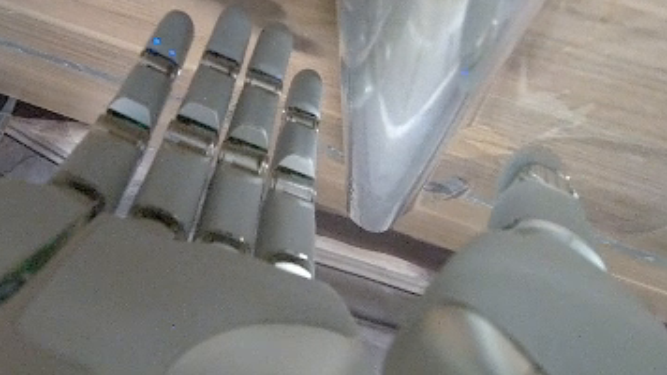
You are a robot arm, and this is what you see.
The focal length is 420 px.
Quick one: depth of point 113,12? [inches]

Roughly 8.0 inches.

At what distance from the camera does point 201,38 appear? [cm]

It's 20.5 centimeters away.

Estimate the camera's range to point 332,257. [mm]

It's roughly 581 millimeters from the lens.

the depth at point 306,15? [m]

About 0.164 meters from the camera.

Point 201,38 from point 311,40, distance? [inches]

Somewhere around 2.6 inches.

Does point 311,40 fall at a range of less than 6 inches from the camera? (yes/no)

no

